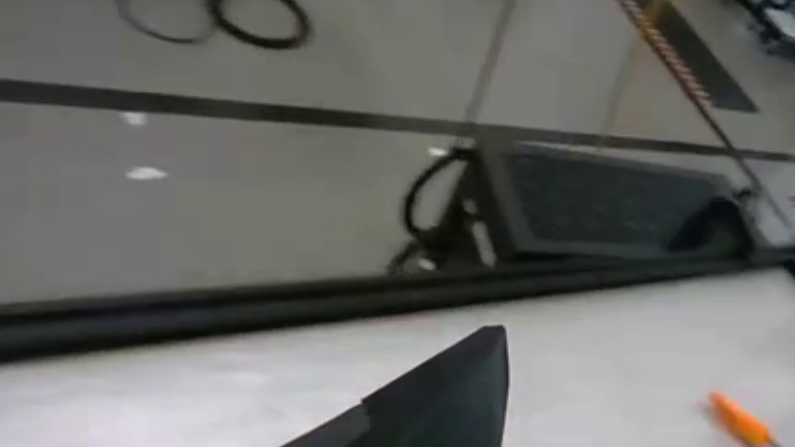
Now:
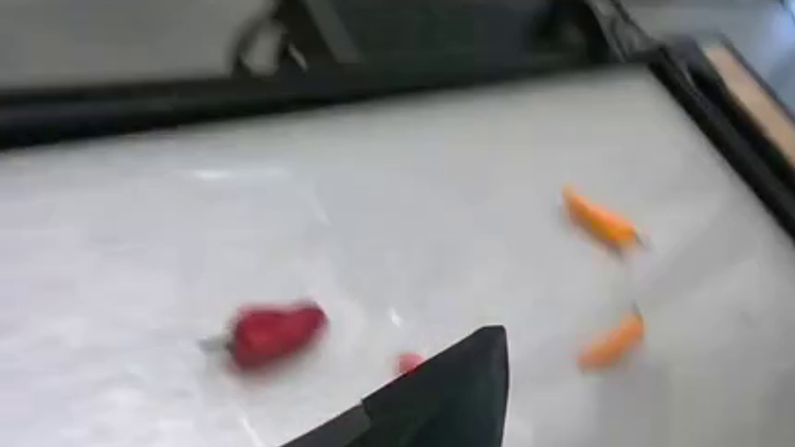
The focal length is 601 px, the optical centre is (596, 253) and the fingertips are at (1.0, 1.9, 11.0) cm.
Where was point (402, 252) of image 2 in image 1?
[569, 441]
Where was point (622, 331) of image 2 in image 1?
out of view
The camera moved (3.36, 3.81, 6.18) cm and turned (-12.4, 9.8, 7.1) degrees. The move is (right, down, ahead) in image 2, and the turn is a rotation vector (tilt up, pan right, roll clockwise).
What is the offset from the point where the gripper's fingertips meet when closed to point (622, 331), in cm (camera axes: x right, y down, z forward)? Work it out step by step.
In image 1: out of view, so can't triangulate
Depth by eye ≈ 35.6 cm
Right of the camera = (x − centre x) × depth / focal length = (622 − 596) × 35.6 / 601 = 1.5 cm
Down from the camera = (y − centre y) × depth / focal length = (331 − 253) × 35.6 / 601 = 4.6 cm
Offset = (right, down, depth) − fingertips = (1.5, 4.6, 35.6) − (1.0, 1.9, 11.0) = (0.5, 2.7, 24.6) cm
Would the fingertips close on that exact spot? no
